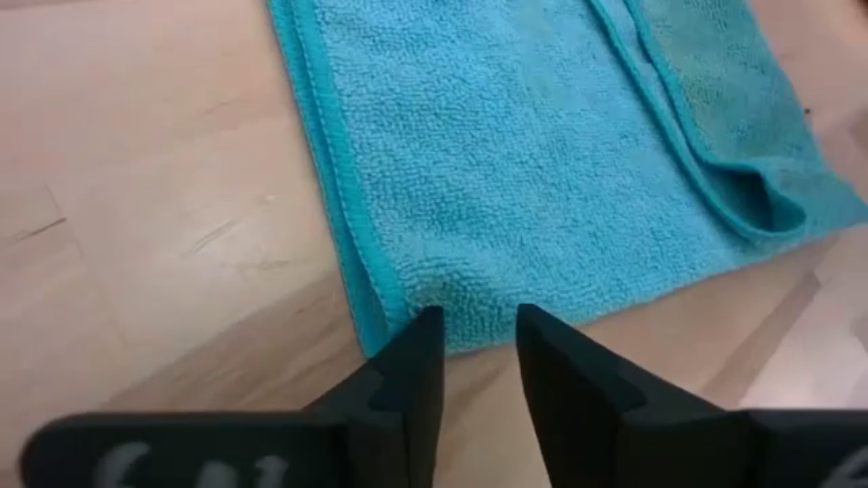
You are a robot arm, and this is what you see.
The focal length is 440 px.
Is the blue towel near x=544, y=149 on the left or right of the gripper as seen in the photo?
Right.
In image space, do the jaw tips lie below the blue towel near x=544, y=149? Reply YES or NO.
YES.
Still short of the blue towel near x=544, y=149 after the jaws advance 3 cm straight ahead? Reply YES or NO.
YES.
